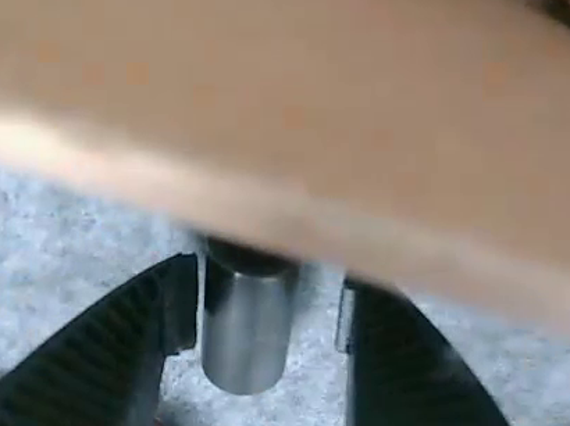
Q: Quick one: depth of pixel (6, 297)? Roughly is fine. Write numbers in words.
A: thirteen centimetres
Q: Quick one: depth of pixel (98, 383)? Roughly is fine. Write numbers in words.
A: nine centimetres
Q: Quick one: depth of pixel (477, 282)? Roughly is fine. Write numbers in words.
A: four centimetres
